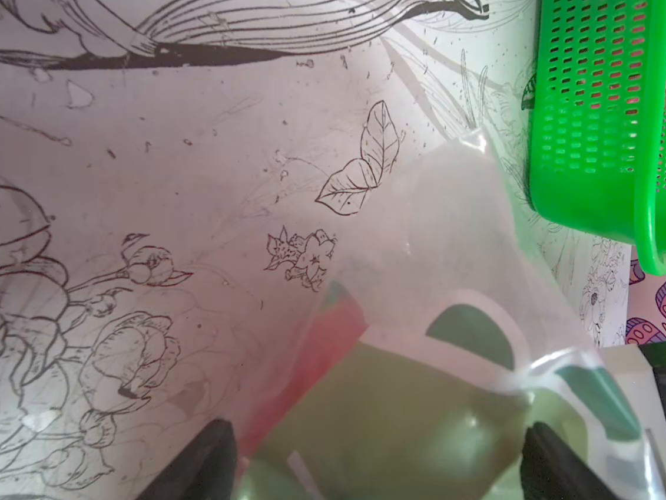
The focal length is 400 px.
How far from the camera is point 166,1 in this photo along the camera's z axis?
0.456 ft

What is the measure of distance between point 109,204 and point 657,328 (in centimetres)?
73.8

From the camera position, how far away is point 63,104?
127 millimetres

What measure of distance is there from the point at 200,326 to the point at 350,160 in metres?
0.10

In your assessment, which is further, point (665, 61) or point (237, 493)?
point (665, 61)

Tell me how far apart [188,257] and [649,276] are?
0.69m

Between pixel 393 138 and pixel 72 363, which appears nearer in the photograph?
pixel 72 363

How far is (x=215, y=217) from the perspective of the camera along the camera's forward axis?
6.25 inches

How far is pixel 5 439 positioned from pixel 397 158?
183 millimetres

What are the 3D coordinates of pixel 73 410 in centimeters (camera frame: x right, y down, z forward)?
(-7.9, 4.6, 14.0)

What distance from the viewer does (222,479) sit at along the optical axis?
0.316ft

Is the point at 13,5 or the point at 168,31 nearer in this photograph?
the point at 13,5

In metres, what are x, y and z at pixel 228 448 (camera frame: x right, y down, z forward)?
(-0.023, 0.042, 0.099)

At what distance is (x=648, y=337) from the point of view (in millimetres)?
581

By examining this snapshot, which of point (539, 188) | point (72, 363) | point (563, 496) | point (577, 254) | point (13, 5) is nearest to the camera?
point (563, 496)

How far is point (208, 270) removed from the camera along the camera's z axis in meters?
0.16

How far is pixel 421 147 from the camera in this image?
22.8 centimetres

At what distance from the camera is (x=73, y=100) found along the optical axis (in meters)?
0.13

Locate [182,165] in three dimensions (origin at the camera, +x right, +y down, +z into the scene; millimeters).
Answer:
(-53, -29, 149)

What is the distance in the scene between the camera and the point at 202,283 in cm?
15.9

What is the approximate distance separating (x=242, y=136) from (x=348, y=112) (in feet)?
0.19

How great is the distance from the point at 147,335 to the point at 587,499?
136 millimetres

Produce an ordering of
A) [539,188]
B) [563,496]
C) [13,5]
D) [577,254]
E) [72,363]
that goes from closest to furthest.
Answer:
1. [563,496]
2. [13,5]
3. [72,363]
4. [539,188]
5. [577,254]
